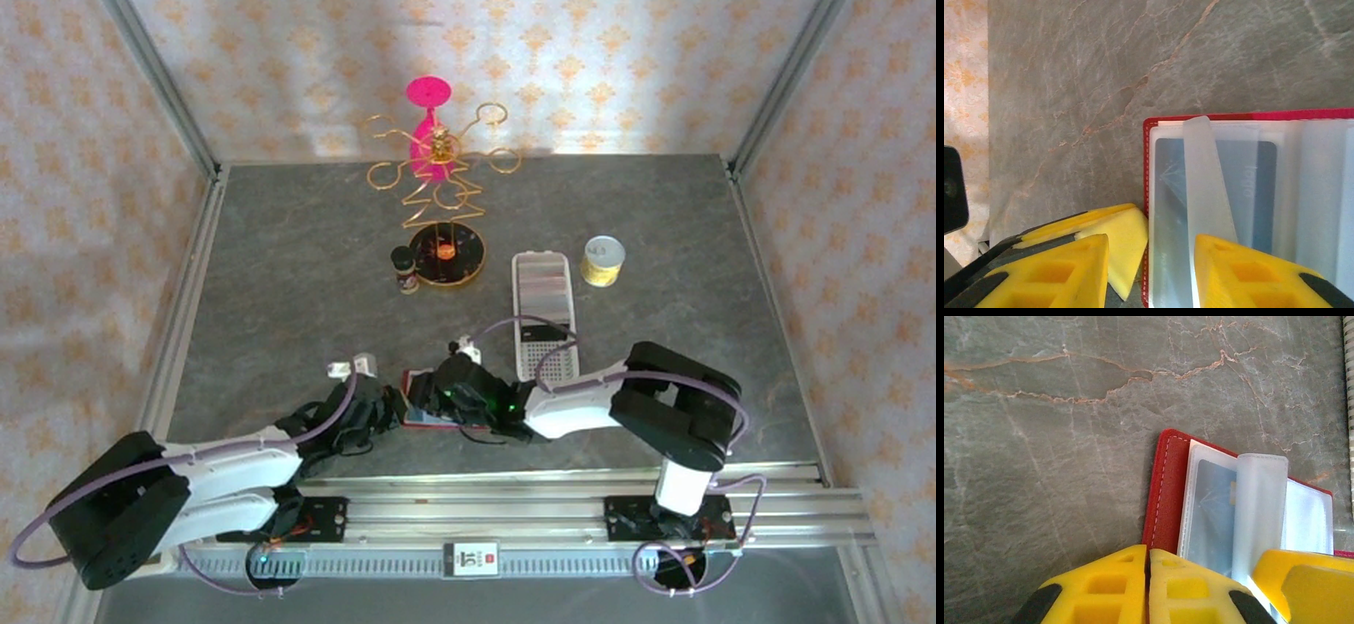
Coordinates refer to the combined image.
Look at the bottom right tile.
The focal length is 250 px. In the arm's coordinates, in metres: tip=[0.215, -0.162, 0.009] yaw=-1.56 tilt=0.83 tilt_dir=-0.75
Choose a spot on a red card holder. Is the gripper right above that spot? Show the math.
Red card holder: at (1165, 489)
Where the gripper would land: (1142, 561)
Gap right in the image ≈ 0.008 m
Gap up in the image ≈ 0.028 m
Image right, in the arm's axes = (cos(yaw), sin(yaw)) = (cos(-1.56), sin(-1.56)) = (0.011, -1.000)
Image up, in the arm's axes = (-sin(yaw), cos(yaw)) = (1.000, 0.011)
Move = gap right × image right + gap up × image up = 0.008 × (0.011, -1.000) + 0.028 × (1.000, 0.011) = (0.028, -0.008) m
New position = tip + move = (0.215, -0.162) + (0.028, -0.008) = (0.243, -0.170) m
Length of the move = √(0.028² + (-0.008)²) = 0.029 m
Lined up (within 0.02 m)? 0.029 ≥ 0.02, so no
